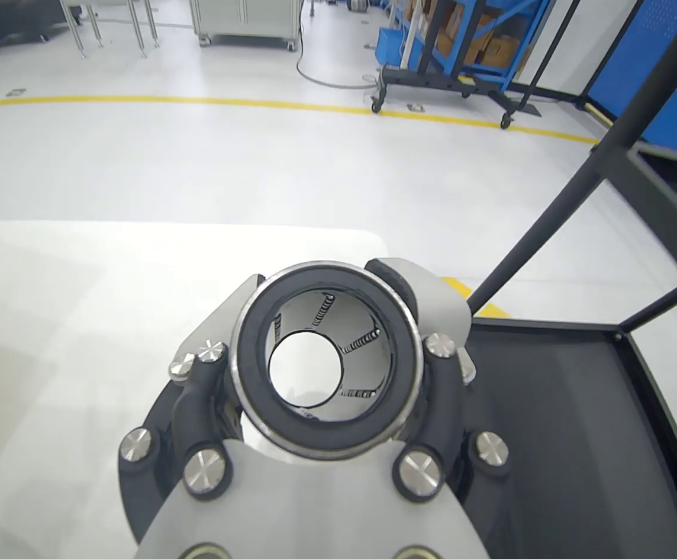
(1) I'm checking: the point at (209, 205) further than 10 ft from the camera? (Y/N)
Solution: N
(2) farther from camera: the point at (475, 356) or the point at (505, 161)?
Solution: the point at (505, 161)
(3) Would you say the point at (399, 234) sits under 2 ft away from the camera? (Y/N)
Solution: N
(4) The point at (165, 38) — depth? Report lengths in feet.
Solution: approximately 8.9 ft
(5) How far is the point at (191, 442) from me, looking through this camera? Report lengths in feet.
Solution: approximately 0.2 ft
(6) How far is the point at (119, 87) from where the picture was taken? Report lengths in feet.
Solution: approximately 6.5 ft
